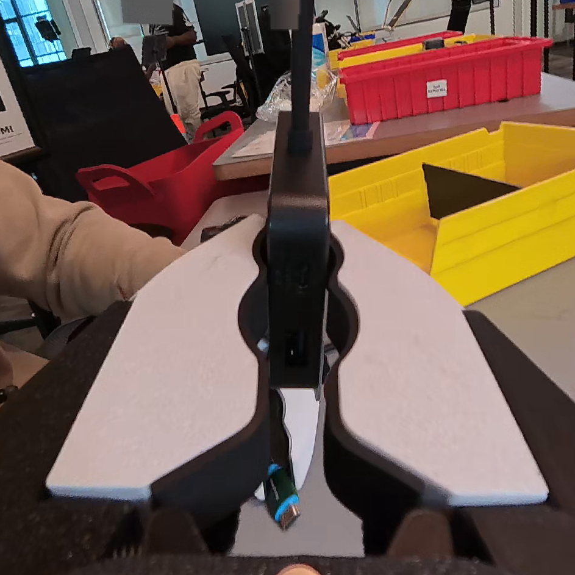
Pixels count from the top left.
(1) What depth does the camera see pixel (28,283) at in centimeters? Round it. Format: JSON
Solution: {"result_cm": 50}
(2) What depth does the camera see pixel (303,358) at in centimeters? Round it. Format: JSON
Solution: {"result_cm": 12}
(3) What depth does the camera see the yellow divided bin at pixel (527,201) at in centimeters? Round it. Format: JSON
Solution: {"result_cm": 43}
